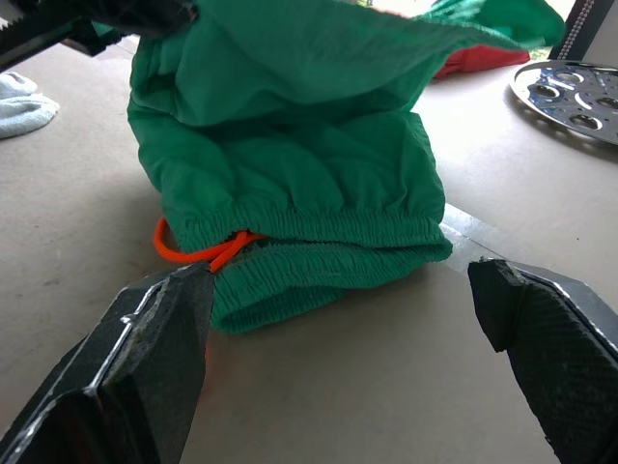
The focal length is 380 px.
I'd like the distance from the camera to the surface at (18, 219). 25.6 centimeters or so.
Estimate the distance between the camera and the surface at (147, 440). The depth is 6.1 centimeters.
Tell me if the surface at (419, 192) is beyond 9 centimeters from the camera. yep
